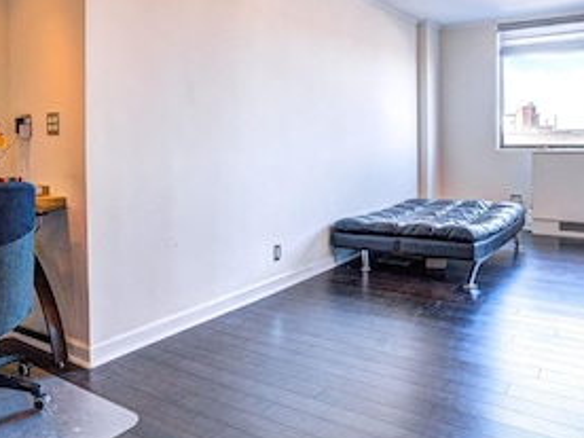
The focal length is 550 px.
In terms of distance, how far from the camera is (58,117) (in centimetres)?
285

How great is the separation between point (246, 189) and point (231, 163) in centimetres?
25

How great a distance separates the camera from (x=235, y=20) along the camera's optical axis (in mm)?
3642

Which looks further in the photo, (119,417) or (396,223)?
(396,223)

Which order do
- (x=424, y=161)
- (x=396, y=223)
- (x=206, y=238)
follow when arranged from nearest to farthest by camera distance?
(x=206, y=238), (x=396, y=223), (x=424, y=161)

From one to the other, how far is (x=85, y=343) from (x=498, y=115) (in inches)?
228

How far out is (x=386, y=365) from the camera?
3.03 metres

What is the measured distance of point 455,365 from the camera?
3045 mm

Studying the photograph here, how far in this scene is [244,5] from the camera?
3.72 m

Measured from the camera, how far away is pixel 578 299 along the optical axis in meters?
4.21

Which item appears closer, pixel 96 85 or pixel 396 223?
pixel 96 85

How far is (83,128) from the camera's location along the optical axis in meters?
2.73

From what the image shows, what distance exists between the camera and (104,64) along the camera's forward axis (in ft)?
9.06

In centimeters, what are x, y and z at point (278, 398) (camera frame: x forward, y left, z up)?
(262, 8, -80)

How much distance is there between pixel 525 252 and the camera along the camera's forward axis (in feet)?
19.0

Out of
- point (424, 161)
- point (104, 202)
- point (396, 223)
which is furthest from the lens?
point (424, 161)

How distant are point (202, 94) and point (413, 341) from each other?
6.46 feet

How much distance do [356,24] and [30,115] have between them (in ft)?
11.2

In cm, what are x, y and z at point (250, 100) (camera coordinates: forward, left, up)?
(384, 31, 87)

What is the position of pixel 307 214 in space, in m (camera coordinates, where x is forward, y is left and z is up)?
(4.65, -0.11, 0.06)

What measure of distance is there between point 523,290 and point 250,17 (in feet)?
9.55

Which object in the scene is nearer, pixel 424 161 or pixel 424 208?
pixel 424 208

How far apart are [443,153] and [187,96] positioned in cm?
483
